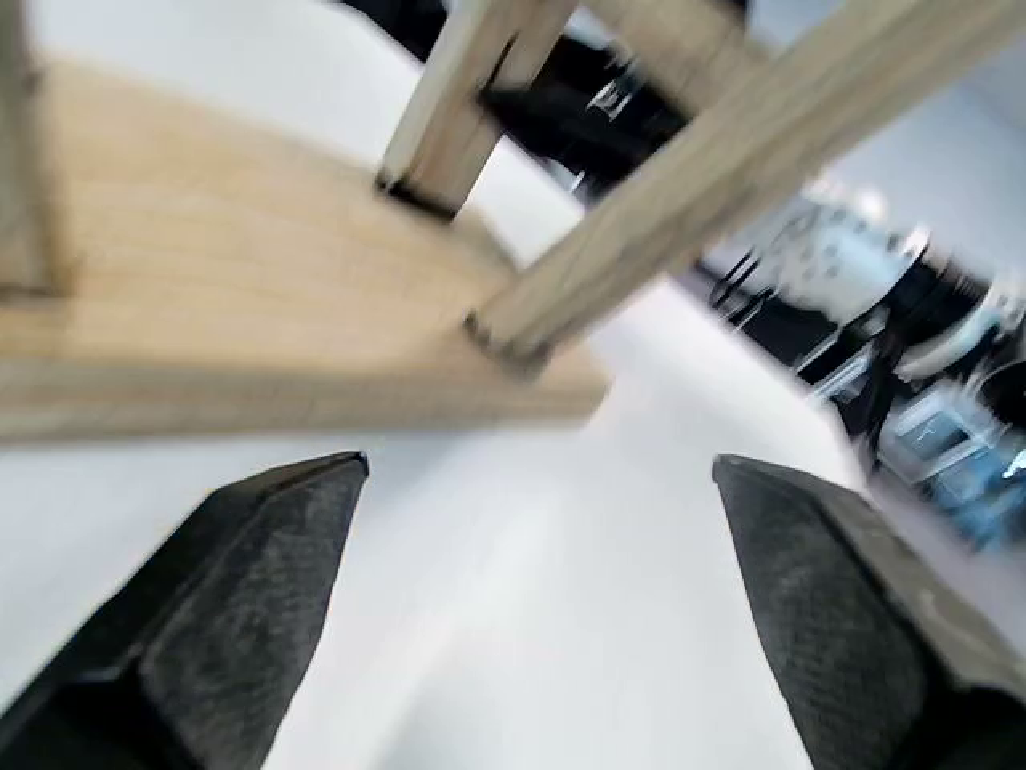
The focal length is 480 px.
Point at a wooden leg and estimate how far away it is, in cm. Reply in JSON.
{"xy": [877, 55], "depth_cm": 11.6}
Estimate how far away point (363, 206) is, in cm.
22.4
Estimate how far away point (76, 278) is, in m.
0.11
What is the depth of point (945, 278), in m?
0.28
